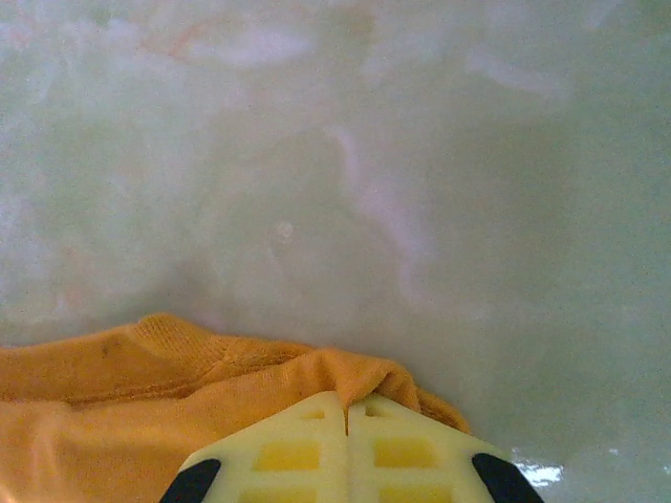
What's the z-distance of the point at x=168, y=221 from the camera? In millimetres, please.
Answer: roughly 105 mm
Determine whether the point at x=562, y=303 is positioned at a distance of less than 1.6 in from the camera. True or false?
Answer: false
